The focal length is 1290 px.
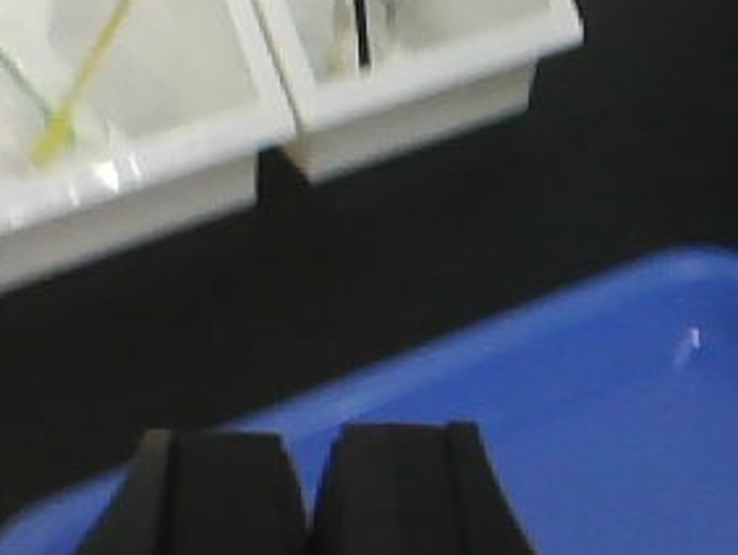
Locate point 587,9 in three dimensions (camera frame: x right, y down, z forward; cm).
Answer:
(12.7, -15.7, 75.3)

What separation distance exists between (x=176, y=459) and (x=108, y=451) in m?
0.392

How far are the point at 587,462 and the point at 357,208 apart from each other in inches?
6.99

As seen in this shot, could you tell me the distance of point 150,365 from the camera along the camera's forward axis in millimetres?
531

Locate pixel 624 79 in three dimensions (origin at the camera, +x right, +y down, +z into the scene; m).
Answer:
(0.136, -0.106, 0.690)

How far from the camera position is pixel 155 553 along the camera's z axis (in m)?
0.098

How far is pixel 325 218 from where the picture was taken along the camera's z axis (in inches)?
23.73

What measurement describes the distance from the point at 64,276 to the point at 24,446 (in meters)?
0.099

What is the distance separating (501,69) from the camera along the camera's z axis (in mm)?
609

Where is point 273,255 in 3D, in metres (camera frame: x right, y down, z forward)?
(-0.044, -0.010, 0.583)

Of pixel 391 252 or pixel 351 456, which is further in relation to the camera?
pixel 391 252

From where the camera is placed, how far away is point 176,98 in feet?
2.053

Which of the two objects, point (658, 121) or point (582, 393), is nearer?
point (582, 393)

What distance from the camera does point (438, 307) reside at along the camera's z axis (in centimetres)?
55.7

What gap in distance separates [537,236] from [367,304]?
89 millimetres

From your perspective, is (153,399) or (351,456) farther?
(153,399)

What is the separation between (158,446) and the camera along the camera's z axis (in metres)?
0.116

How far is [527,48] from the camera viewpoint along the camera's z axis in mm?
610

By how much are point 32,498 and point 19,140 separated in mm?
218

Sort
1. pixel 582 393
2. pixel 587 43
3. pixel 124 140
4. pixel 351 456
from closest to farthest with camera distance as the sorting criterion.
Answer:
1. pixel 351 456
2. pixel 582 393
3. pixel 124 140
4. pixel 587 43

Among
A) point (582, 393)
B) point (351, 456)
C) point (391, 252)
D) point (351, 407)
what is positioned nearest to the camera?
point (351, 456)

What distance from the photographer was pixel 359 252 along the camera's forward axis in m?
0.585

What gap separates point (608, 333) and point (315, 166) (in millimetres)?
173
